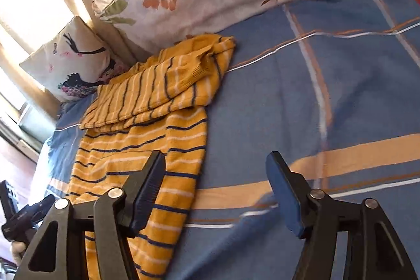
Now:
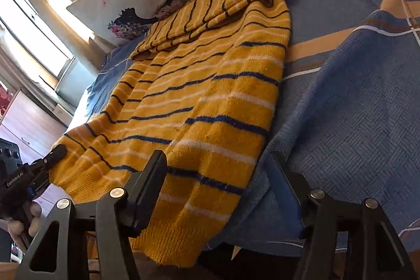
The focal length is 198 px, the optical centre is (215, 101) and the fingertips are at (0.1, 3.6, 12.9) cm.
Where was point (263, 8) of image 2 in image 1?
[183, 116]
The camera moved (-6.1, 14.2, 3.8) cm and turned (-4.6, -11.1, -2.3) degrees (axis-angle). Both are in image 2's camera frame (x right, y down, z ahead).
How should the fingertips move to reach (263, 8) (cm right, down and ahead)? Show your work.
Same point in image 1: (183, 116)
Lens distortion: too large to triangulate
Depth by eye ≈ 24.4 cm
Right of the camera ≈ 6.7 cm
Down from the camera ≈ -12.8 cm
Offset = (right, down, depth) - fingertips = (6.7, -12.8, 24.4) - (0.1, 3.6, 12.9) = (6.6, -16.4, 11.5) cm
Between the fingers? no
